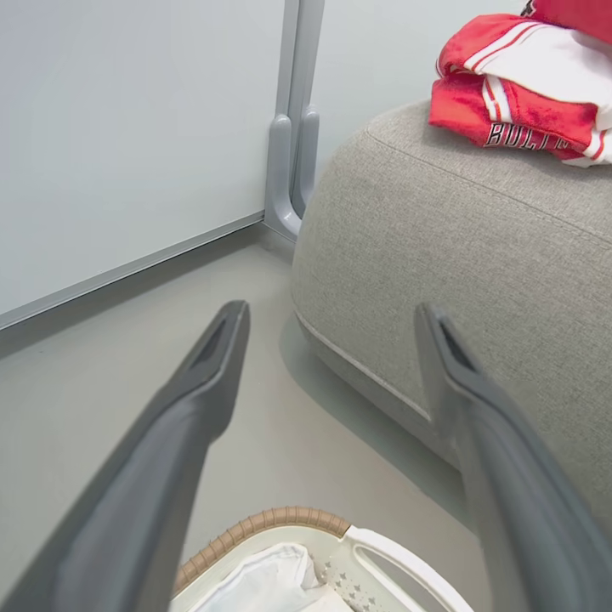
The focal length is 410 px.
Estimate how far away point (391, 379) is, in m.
0.404
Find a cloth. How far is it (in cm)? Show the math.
Position in the image: (541, 87)
Endpoints: (566, 162), (591, 36)
Size in pixels = √((591 - 566)² + (162 - 36)²) = 128 px
Real size ≈ 9.7 cm
Distance from the camera = focal length · real size / size in pixels = 410 · 9.7 / 128 = 31.1 cm
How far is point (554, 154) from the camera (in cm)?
31.5
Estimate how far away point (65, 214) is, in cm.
44.8
